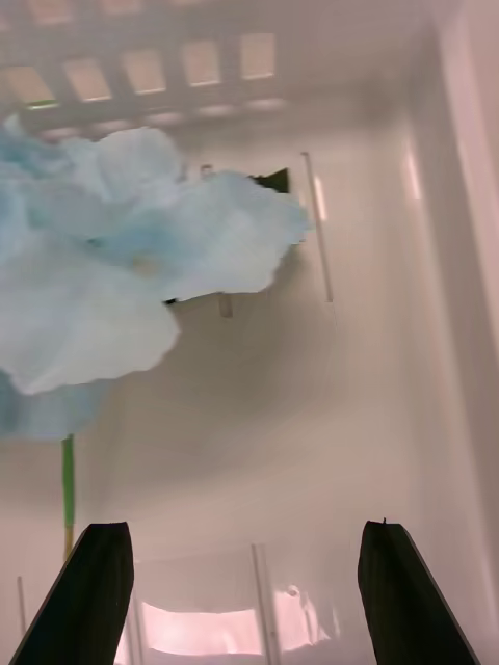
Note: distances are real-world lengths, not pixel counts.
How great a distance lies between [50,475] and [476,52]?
0.908ft

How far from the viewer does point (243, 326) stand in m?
0.190

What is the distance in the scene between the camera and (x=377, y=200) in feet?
0.648

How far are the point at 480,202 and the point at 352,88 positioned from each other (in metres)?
0.086

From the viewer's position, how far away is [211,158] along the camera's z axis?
0.201 meters

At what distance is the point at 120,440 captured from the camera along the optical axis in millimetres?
185

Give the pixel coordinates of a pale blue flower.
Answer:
[134, 259]

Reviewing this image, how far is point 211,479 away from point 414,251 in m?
0.143

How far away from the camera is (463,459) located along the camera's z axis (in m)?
0.185

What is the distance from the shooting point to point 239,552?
180 millimetres

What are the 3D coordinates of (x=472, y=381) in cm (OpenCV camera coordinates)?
(10.6, 2.3, 19.0)

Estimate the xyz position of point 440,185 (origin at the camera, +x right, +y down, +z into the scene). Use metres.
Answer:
(0.091, -0.070, 0.191)

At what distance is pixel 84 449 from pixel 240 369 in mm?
80

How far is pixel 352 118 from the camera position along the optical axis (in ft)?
0.659

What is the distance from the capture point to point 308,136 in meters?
0.200
